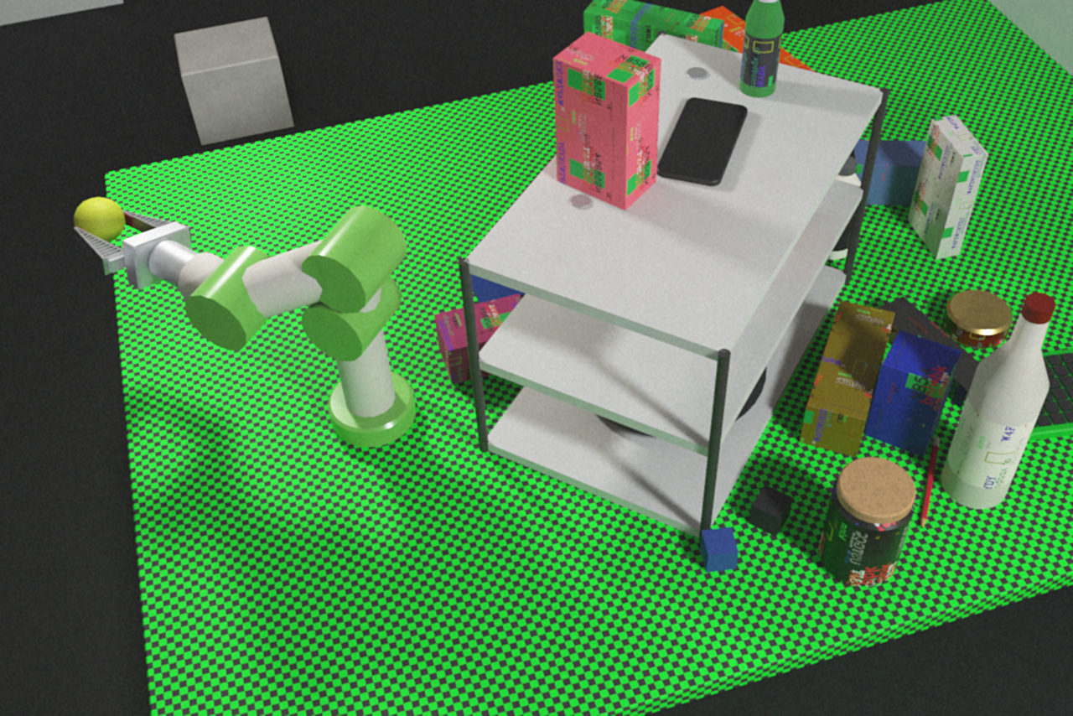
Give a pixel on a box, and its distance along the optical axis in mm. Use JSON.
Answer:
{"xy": [911, 392], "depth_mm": 1405}

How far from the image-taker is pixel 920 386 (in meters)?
1.391

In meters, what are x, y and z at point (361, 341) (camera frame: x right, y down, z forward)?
(-0.200, -0.019, 1.366)

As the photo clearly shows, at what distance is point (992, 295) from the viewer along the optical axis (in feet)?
5.270

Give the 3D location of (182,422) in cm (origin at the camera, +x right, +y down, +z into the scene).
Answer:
(-45.9, 8.4, 155.2)

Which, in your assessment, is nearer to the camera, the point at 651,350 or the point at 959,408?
the point at 651,350

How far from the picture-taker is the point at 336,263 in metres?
1.284

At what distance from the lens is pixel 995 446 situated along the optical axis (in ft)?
4.360

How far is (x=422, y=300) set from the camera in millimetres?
1693

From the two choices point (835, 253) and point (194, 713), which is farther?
point (835, 253)

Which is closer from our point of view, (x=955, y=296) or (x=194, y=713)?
(x=194, y=713)

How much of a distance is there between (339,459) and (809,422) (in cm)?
58.2

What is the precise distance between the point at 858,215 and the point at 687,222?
1.303 feet

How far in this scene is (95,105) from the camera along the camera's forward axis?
10.479ft

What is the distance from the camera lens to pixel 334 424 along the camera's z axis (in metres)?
1.512

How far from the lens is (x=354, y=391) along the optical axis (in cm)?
146.9

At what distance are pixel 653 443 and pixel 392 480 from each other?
0.325 meters

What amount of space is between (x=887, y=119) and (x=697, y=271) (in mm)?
857
